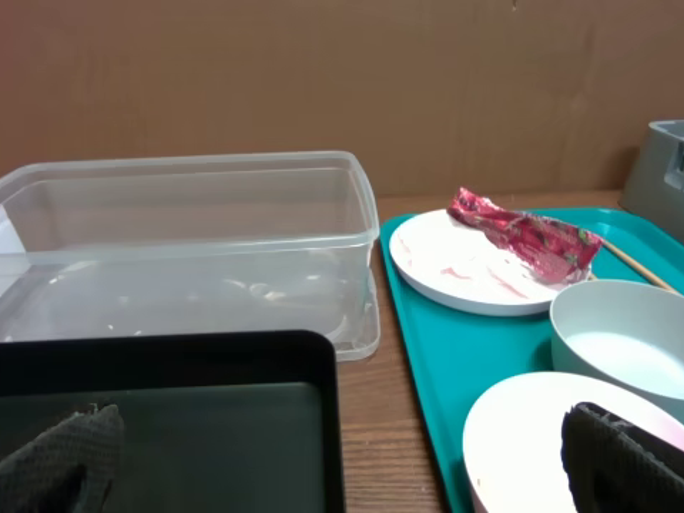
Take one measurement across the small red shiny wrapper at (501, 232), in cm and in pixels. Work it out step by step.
Real span ≈ 13.0 cm
Opposite edges: (448, 212), (589, 265)
Span in pixels = √((589 - 448)² + (265 - 212)²) = 151 px
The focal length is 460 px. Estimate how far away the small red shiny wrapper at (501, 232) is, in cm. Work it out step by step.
Depth = focal length · real span / span in pixels = 460 · 13.0 / 151 = 39.6 cm
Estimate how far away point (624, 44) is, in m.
0.550
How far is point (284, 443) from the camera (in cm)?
28.5
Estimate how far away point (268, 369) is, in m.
0.324
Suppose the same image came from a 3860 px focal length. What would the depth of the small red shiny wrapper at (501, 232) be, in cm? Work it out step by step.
Depth = focal length · real span / span in pixels = 3860 · 13.0 / 151 = 332.3 cm
